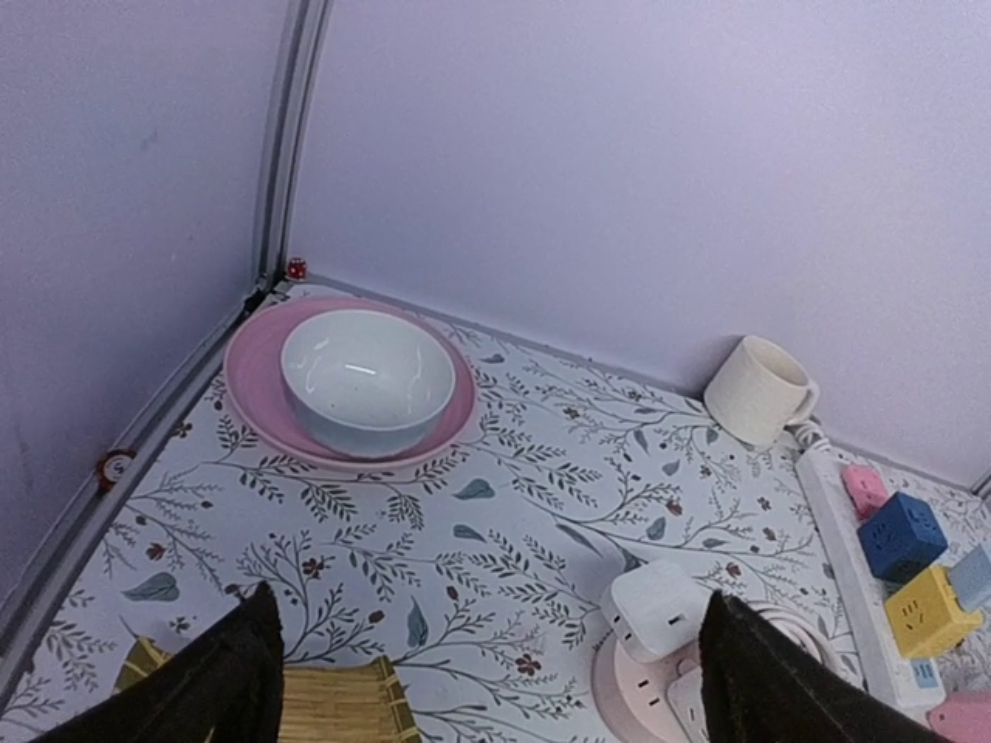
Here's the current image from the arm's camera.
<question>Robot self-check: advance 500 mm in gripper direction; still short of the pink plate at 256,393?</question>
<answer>No</answer>
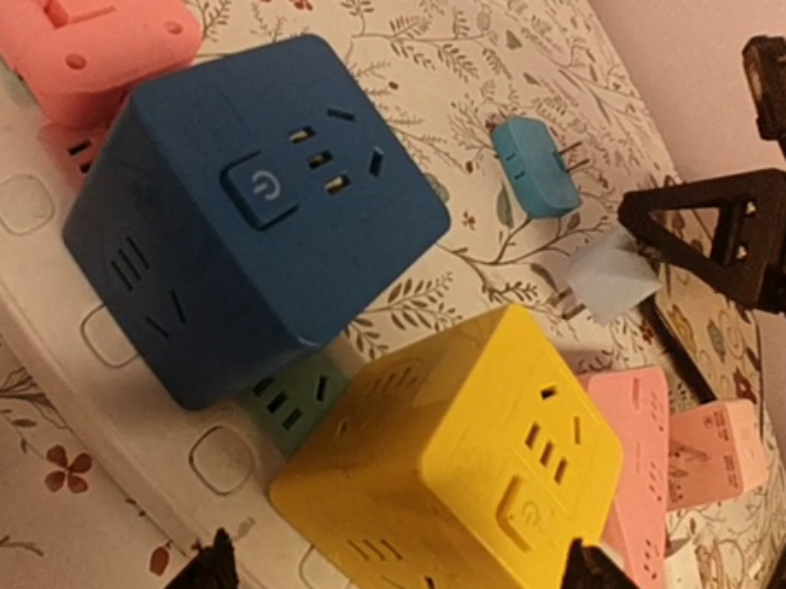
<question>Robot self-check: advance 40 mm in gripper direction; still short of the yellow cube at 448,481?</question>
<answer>No</answer>
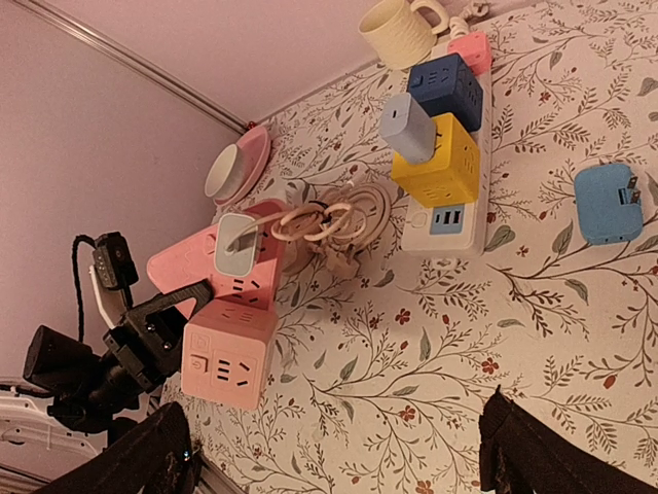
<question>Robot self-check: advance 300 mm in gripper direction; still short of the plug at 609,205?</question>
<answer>No</answer>
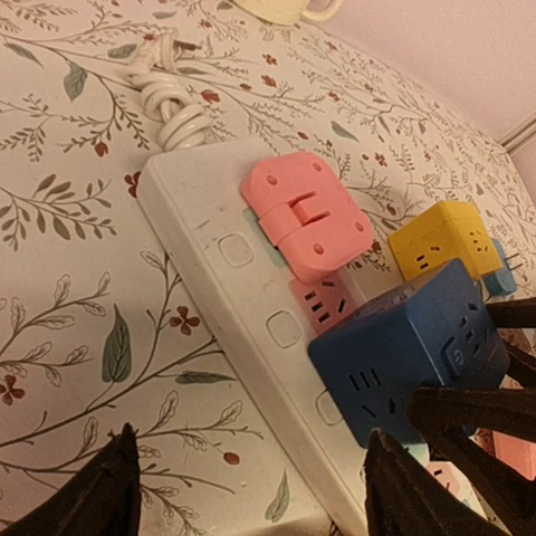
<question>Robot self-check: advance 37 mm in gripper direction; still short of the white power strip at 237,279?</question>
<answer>Yes</answer>
